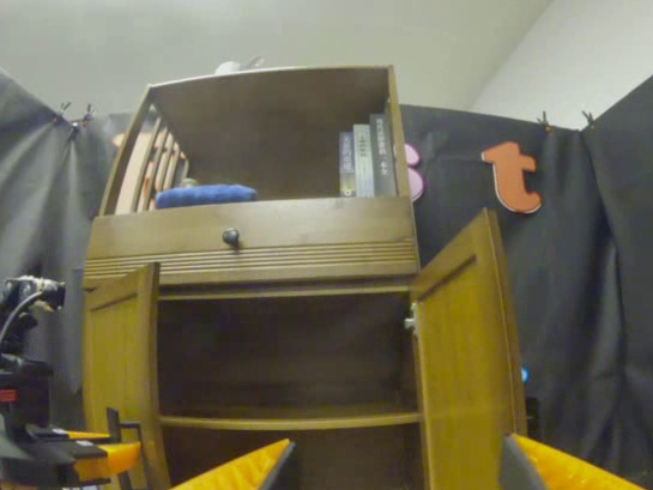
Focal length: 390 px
Between point [550, 259] and the wooden shoe cabinet at pixel [255, 240], how far is it? Answer in mm. -> 841mm
Camera distance of the wooden shoe cabinet at pixel [255, 240]? Answer in mm. -> 582mm
Point [229, 297] and point [641, 327]: how much farther off is the second one? Answer in mm. -> 216mm
Is point [155, 36] located more distant from the camera compared to point [156, 174]? (yes/no) -> yes
depth of point [110, 218]
Answer in mm. -> 597mm
what is distance of point [315, 278] to the camera
Answer in mm. -> 559mm
